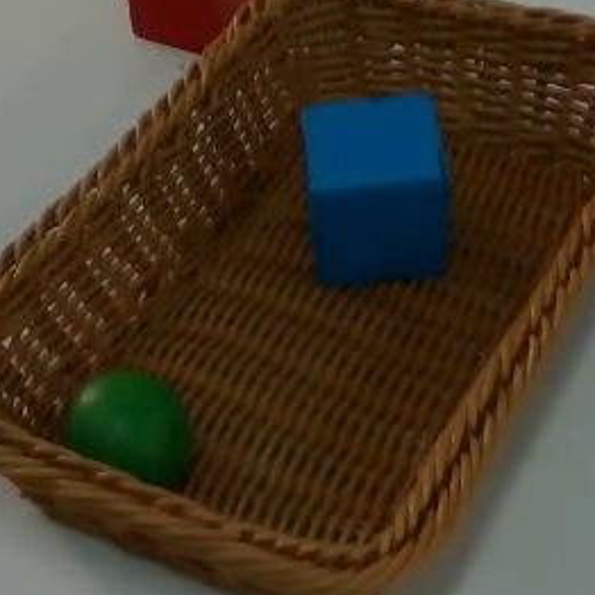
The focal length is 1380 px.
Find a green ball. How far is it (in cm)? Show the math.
Position in the image: (130, 425)
Edge pixels: (75, 396), (193, 448)
Apparent span = √((193 - 75)² + (448 - 396)²) = 129 px
True span ≈ 4.3 cm
Depth = focal length · true span / apparent span = 1380 · 4.3 / 129 = 46.0 cm
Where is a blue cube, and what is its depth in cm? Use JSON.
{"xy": [375, 187], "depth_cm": 49.8}
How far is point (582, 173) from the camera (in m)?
0.576
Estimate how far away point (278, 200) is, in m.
0.574
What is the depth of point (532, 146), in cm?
58.4
